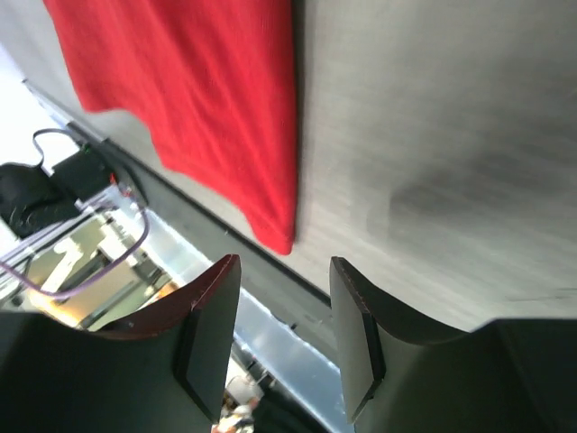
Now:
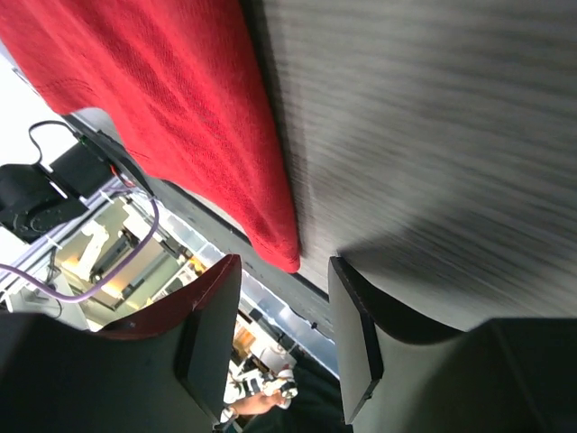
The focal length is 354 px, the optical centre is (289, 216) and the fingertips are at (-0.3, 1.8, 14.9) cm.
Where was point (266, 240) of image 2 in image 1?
[270, 218]
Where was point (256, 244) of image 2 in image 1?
[257, 227]
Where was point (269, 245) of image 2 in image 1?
[271, 223]
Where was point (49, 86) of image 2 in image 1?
[88, 86]
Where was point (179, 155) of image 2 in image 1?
[206, 143]
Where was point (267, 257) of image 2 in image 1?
[265, 240]
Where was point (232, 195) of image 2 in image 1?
[247, 176]
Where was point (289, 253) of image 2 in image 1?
[287, 230]
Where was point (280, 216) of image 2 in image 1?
[287, 192]
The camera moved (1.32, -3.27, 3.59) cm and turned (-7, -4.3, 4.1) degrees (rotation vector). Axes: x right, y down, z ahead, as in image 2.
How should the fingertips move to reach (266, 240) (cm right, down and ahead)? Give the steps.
Same point in image 1: (270, 218)
Lens distortion: small
Corrected for the turn = (270, 218) rotated by (7, 4.3, -4.1) degrees = (295, 175)
Shift in y = 175 - 240 = -65 px
Pixels from centre = 175 - 216 = -41 px
Depth = (focal length * move down - pixels from centre * move ahead) / shift = (354 * (-3.27) - (-41) * 3.59) / (-65) = (-1157.58 - (-147.19)) / (-65) = -1010.39 / (-65) = 15.5 cm
Right of the camera = (x - centre x) * depth / focal length = (266 - 289) * 15.5 / 354 = -1.0 cm
Down from the camera = (y - centre y) * depth / focal length = (240 - 216) * 15.5 / 354 = 1.1 cm
From the fingertips = (right, down, depth) - fingertips = (-1.0, 1.1, 15.5) - (-0.3, 1.8, 14.9) = (-0.7, -0.7, 0.6) cm
Would closing now pinch that exact spot? maybe
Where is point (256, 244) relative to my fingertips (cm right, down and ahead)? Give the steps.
Same point in image 1: (257, 227)
Lens distortion: small
Corrected for the turn = (257, 227) rotated by (7, 4.3, -4.1) degrees = (283, 185)
Shift in y = 185 - 244 = -59 px
Pixels from centre = 185 - 216 = -31 px
Depth = (focal length * move down - pixels from centre * move ahead) / shift = (354 * (-3.27) - (-31) * 3.59) / (-59) = (-1157.58 - (-111.29)) / (-59) = -1046.29 / (-59) = 17.7 cm
Right of the camera = (x - centre x) * depth / focal length = (256 - 289) * 17.7 / 354 = -1.7 cm
Down from the camera = (y - centre y) * depth / focal length = (244 - 216) * 17.7 / 354 = 1.4 cm
From the fingertips = (right, down, depth) - fingertips = (-1.7, 1.4, 17.7) - (-0.3, 1.8, 14.9) = (-1.4, -0.4, 2.8) cm
Would closing now pinch that exact spot? no
